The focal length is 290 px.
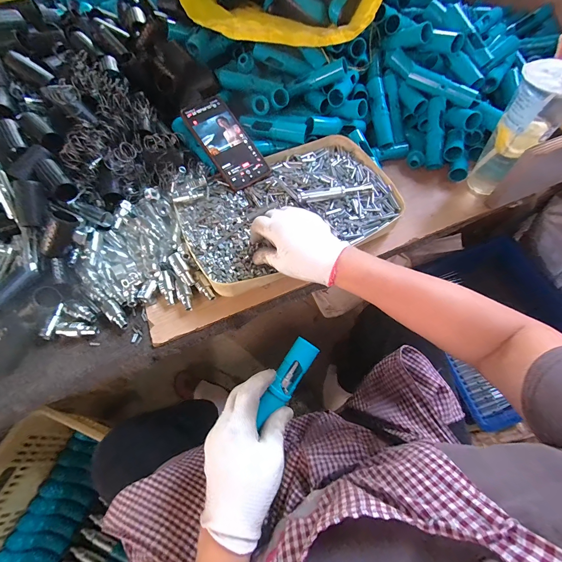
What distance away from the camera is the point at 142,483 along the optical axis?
0.39 meters

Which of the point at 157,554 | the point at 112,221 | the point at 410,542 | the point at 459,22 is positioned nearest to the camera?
the point at 410,542

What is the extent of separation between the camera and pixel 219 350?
3.179ft

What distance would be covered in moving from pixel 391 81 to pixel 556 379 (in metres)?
0.55

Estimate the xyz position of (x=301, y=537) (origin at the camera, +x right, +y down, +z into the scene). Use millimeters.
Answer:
(17, 214, 241)

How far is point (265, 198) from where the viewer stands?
1.530 feet

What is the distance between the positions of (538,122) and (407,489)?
53.9cm

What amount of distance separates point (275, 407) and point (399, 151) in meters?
0.52

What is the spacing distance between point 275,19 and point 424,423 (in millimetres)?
747

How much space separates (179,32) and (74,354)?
59.7 centimetres

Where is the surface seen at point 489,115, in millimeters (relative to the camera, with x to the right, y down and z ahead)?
(360, -287, 501)

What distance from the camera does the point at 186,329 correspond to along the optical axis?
1.352ft

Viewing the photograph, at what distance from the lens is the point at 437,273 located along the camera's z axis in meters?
0.77

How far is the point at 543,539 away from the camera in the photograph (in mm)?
167

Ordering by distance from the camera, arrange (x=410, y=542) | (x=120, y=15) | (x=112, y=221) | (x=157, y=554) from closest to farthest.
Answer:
(x=410, y=542) → (x=157, y=554) → (x=112, y=221) → (x=120, y=15)

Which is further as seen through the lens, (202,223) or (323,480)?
(202,223)

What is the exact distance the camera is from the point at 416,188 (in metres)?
0.54

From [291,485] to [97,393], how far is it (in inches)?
26.57

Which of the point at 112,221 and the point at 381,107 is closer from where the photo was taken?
the point at 112,221

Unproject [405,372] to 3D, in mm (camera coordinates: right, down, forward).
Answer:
(210, 154, 487)

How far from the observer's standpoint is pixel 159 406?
0.92 metres

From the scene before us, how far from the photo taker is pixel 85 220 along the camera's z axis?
462 mm

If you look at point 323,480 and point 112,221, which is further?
point 112,221
